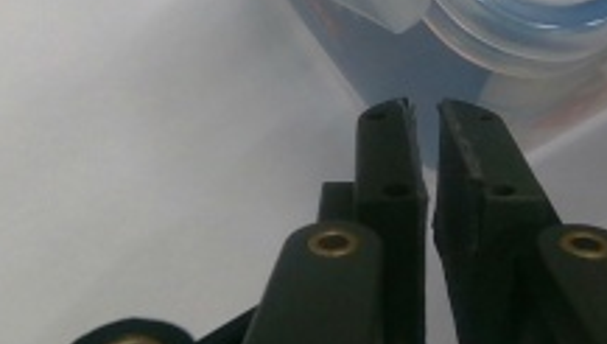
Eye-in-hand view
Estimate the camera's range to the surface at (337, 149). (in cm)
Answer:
Roughly 15.7 cm from the viewpoint.
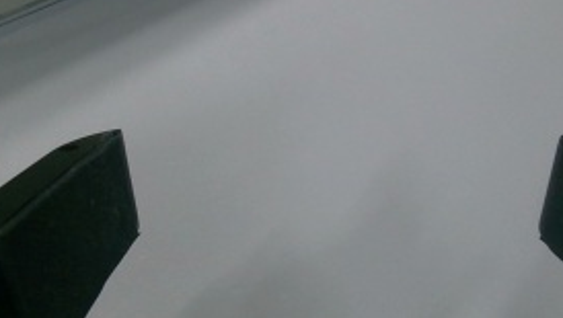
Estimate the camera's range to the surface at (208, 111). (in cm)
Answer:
Roughly 17.7 cm from the viewpoint.
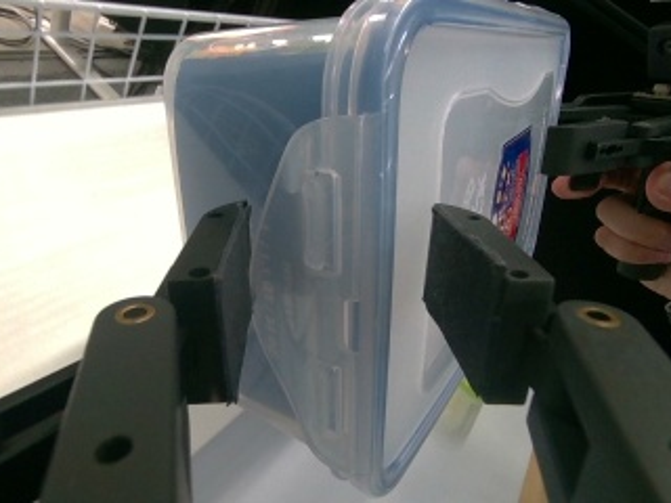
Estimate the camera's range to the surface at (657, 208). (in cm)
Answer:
Roughly 24.2 cm from the viewpoint.
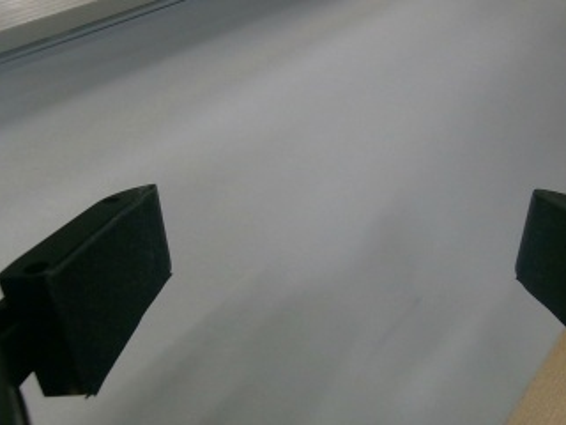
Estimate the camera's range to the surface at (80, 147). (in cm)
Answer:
Roughly 16.8 cm from the viewpoint.
